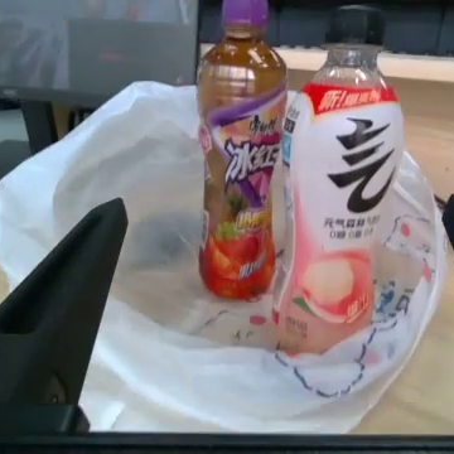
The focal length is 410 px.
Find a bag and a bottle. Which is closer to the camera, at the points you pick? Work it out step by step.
Bag: pixel (191, 373), depth ≈ 24.3 cm
Bottle: pixel (342, 139), depth ≈ 20.8 cm
Comparison: 20.8 < 24.3
Closer to the camera: bottle
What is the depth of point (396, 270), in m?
0.34
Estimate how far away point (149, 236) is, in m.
0.38
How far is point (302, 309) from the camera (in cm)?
26.3
